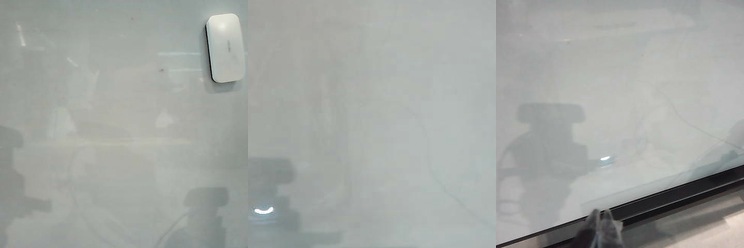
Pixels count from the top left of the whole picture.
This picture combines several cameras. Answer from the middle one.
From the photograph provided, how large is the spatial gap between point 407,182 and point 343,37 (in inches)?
7.45

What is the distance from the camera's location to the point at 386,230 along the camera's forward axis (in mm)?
450

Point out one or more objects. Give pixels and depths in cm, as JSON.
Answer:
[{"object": "board", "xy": [421, 107], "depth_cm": 33.4}]

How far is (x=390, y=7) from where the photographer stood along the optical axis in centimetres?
27.3

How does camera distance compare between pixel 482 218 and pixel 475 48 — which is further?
pixel 482 218

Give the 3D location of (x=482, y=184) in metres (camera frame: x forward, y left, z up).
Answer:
(0.407, -0.130, -0.071)

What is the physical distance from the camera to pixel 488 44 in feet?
0.980

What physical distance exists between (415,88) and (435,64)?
0.095 feet

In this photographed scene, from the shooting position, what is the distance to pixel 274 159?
0.361m

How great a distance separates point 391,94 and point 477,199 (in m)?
0.191

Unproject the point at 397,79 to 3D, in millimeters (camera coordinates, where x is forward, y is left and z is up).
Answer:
(313, -23, 40)

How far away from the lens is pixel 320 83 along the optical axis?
0.310 meters

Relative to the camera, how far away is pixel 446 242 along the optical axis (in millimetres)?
474

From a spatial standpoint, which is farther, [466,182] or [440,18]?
[466,182]

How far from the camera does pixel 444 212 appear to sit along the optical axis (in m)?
0.434

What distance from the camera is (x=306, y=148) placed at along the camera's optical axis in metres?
0.355

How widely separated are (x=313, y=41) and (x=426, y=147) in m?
0.162
